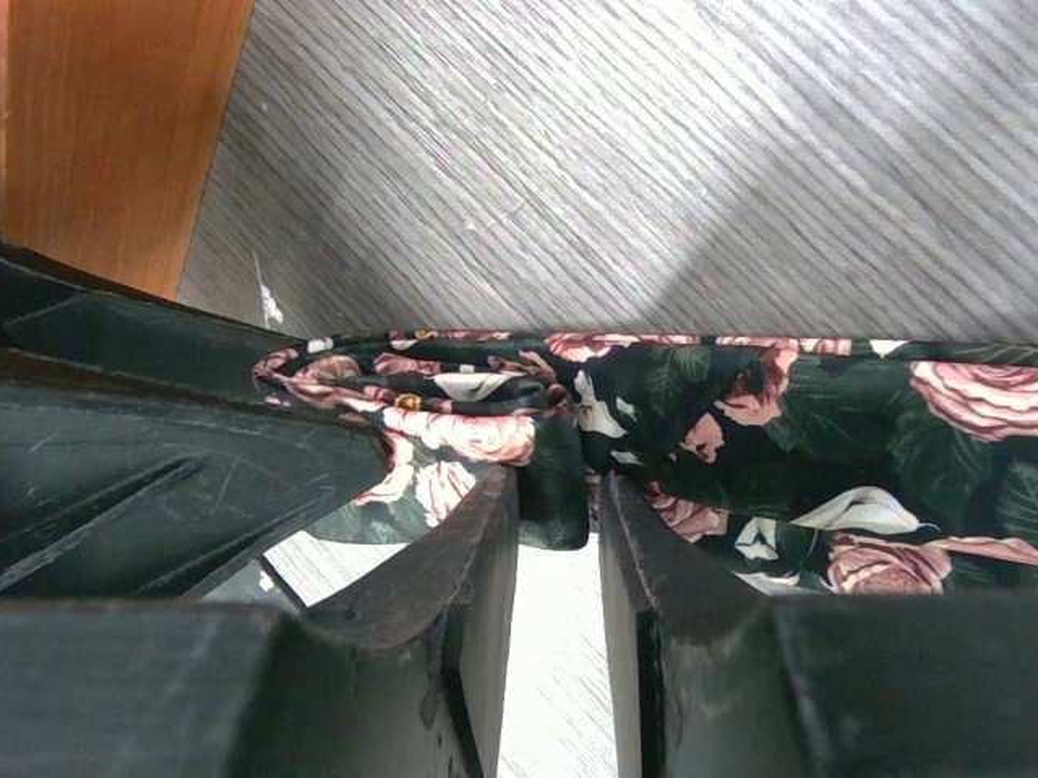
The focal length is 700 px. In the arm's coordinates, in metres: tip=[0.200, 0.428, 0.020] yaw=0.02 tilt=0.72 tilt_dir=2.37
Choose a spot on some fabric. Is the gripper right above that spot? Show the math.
Fabric: pixel (868, 465)
Spot straight below the gripper: (556, 482)
Offset right in the image: about 0.060 m
Offset up in the image: about 0.024 m
Image right, in the arm's axes = (cos(yaw), sin(yaw)) = (cos(0.02), sin(0.02)) = (1.000, 0.020)
Image up, in the arm's axes = (-sin(yaw), cos(yaw)) = (-0.020, 1.000)
Move = offset right * image right + offset up * image up = 0.060 * (1.000, 0.020) + 0.024 * (-0.020, 1.000) = (0.060, 0.025) m
New position = tip + move = (0.200, 0.428) + (0.060, 0.025) = (0.260, 0.453) m
Length of the move = sqrt(0.060^2 + 0.025^2) = 0.065 m
Lined up (within 0.02 m)? 0.065 >= 0.02, so no
